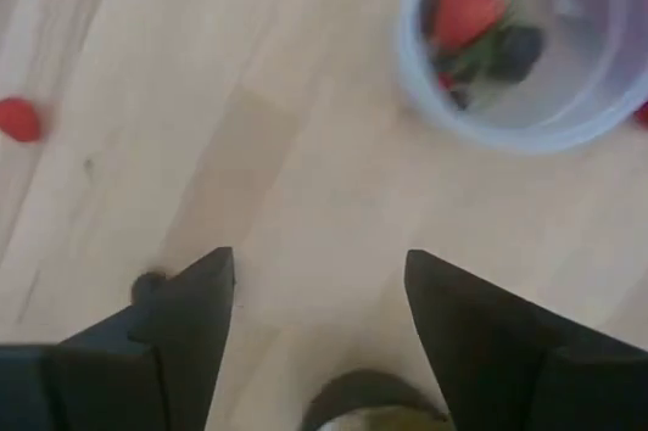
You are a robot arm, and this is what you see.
Input: If I want to set a napkin beside the dark fruit located at [514, 55] on the side away from the red strawberry located at [12, 113], which side of the dark fruit located at [514, 55] is that in the image, left or right? Return JSON.
Output: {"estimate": "right"}
Input: Which side of the red strawberry located at [12, 113], right or left from the camera's view, is nearer to the dark fruit located at [514, 55] for a hand to reach in? Return JSON.
Output: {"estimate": "right"}
